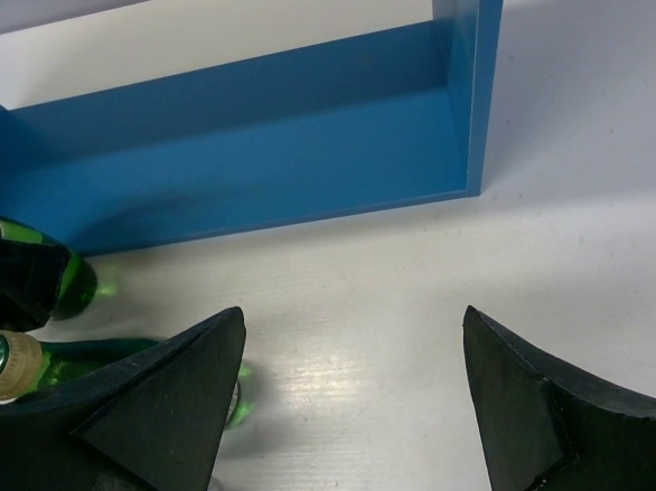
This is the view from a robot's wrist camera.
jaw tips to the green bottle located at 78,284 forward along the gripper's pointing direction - 148 mm
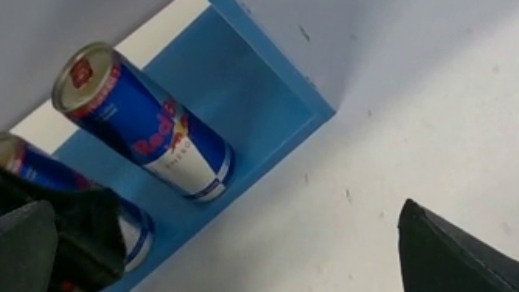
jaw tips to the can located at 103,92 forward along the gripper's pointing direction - 172 mm
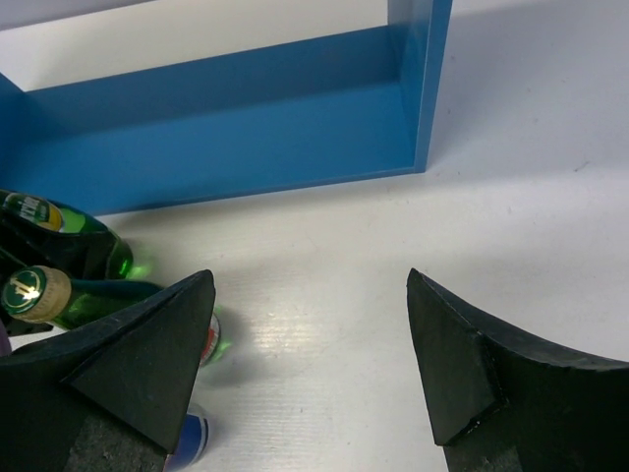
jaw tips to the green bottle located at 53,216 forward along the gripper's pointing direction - 118 mm
